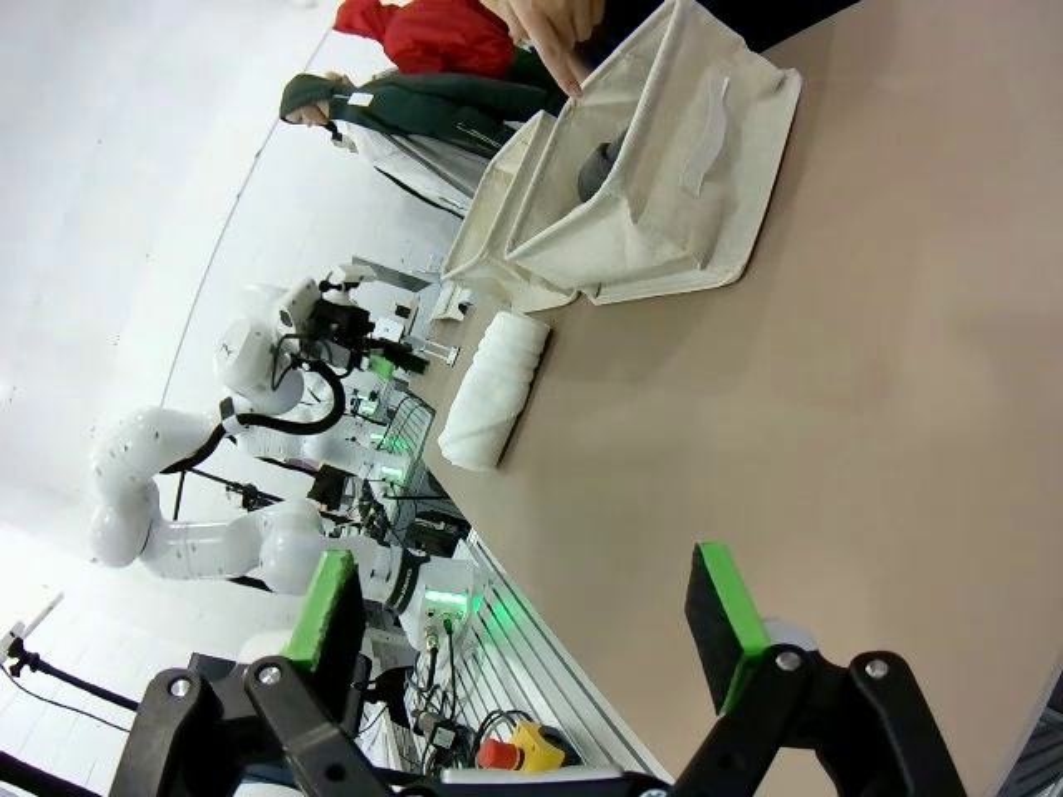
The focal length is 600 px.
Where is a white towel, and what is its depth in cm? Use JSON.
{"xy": [495, 386], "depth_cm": 74.8}
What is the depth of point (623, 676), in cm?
39.3
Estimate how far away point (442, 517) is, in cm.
220.1
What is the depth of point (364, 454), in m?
2.426
